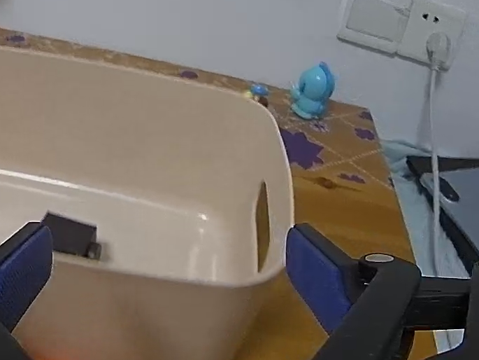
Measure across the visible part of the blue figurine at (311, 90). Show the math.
Real size ≈ 7.5 cm
Endpoints: (301, 117), (323, 62)
Size in pixels = √((323 − 301)² + (117 − 62)²) = 59 px
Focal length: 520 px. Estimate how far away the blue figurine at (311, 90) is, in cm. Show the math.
Distance = focal length × real size / size in pixels = 520 × 7.5 / 59 = 66.1 cm
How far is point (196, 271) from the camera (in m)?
0.39
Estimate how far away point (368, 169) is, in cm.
57.2
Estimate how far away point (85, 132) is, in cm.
43.1
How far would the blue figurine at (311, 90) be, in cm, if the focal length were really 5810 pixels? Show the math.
Distance = focal length × real size / size in pixels = 5810 × 7.5 / 59 = 738.6 cm
